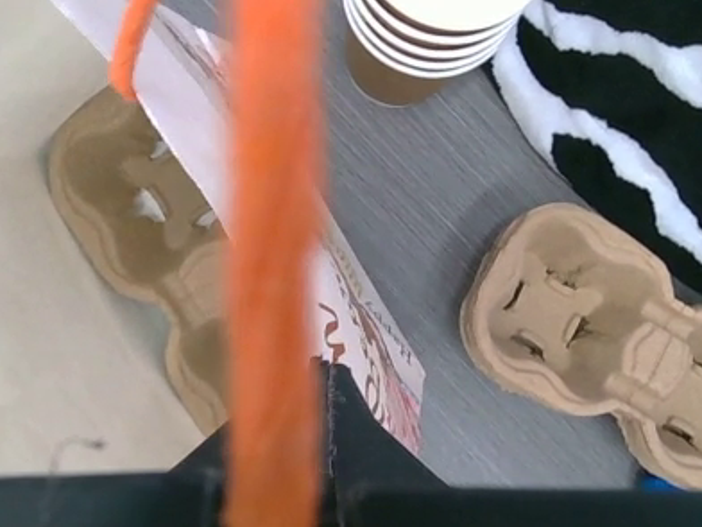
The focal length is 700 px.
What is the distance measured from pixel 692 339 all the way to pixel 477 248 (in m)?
0.134

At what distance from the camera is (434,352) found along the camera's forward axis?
43.4cm

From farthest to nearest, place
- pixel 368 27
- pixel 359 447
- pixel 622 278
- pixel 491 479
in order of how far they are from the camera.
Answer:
pixel 491 479 → pixel 622 278 → pixel 368 27 → pixel 359 447

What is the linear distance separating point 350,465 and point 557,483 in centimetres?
39.0

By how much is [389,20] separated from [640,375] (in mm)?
232

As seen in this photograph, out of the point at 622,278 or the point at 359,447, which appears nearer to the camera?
the point at 359,447

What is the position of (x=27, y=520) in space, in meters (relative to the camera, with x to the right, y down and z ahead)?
(-0.016, 0.012, 0.033)

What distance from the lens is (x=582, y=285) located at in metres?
0.423

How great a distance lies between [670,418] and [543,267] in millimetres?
122

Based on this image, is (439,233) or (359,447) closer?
(359,447)

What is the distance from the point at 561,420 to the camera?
442mm

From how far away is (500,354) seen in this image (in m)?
0.381

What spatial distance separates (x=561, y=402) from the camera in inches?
14.96

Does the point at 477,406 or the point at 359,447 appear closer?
the point at 359,447

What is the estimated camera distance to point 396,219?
43.9 centimetres

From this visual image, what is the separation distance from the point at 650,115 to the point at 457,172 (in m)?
0.115

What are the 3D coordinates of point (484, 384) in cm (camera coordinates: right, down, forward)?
(8.3, 7.5, 43.7)

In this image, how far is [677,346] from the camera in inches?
15.52

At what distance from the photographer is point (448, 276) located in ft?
1.444

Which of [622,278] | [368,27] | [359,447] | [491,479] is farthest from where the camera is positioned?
[491,479]

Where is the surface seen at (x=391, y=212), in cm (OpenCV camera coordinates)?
(2.5, -3.1, 43.9)

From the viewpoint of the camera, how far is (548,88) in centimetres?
44.1

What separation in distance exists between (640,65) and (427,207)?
143mm
